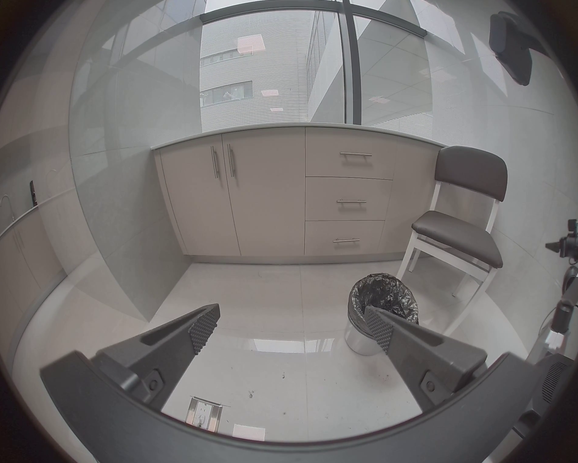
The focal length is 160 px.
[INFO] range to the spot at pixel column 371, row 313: 8.8 cm.
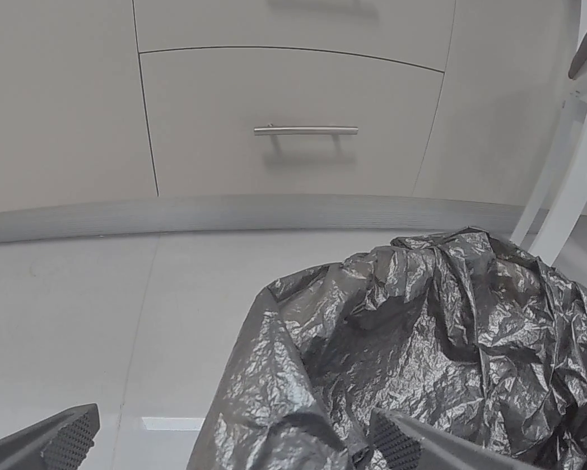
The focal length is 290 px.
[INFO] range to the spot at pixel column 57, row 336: 30.6 cm.
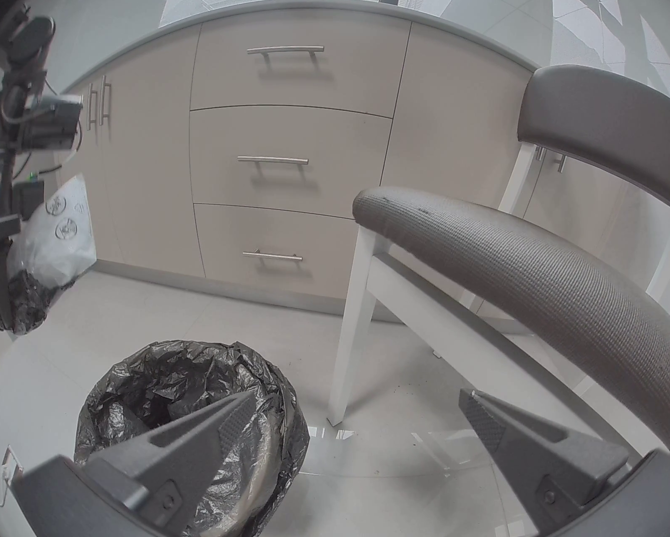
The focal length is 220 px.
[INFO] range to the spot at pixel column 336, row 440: 35.6 cm.
